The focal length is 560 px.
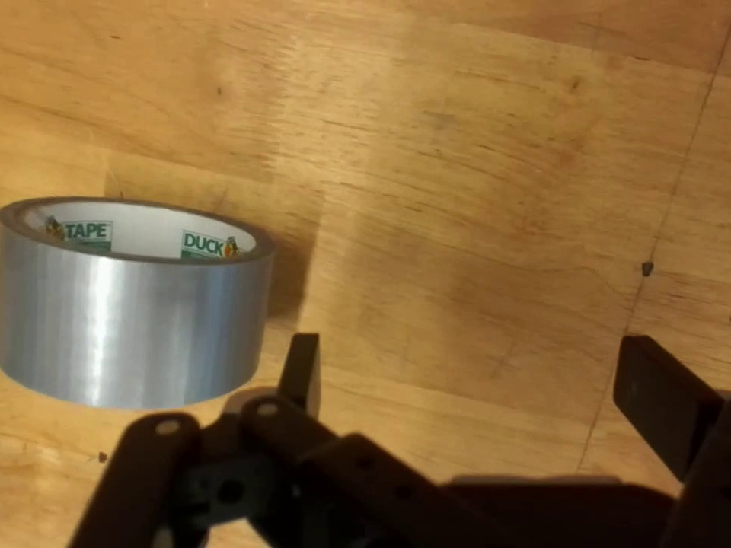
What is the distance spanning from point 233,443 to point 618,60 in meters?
0.199

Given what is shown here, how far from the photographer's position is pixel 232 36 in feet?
0.740

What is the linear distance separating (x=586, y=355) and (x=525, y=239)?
2.35 inches

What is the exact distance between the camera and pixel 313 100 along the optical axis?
22.9 cm

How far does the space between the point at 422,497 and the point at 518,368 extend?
0.177 meters

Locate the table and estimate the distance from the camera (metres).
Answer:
(486, 151), 0.228 metres

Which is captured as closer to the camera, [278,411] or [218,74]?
[278,411]

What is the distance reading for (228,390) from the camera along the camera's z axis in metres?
0.192

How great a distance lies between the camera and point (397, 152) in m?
0.231

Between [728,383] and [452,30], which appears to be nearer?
[452,30]

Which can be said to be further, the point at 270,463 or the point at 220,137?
the point at 220,137

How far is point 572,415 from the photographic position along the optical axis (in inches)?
9.95

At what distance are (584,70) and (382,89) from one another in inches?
3.09

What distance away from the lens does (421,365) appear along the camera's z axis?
0.830ft

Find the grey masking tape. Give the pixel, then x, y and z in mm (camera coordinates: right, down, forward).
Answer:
[126,328], at (-70, 16, 164)

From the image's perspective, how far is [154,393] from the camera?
173 millimetres

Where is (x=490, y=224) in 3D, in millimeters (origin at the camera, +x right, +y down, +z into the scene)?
(53, -21, 235)

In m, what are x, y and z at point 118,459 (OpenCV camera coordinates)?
(-0.043, 0.033, 0.098)

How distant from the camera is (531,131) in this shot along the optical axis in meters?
0.224
